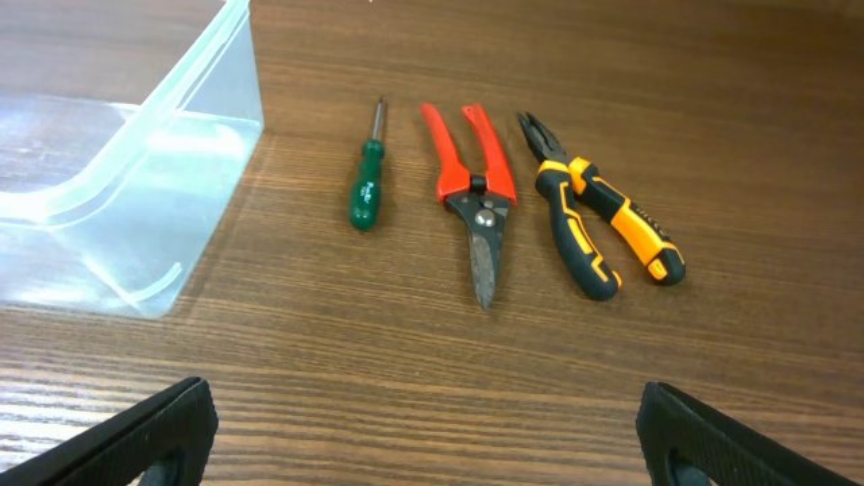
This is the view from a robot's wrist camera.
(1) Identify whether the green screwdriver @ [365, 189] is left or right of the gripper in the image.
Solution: Left
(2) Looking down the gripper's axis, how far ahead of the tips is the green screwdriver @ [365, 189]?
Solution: 18 centimetres
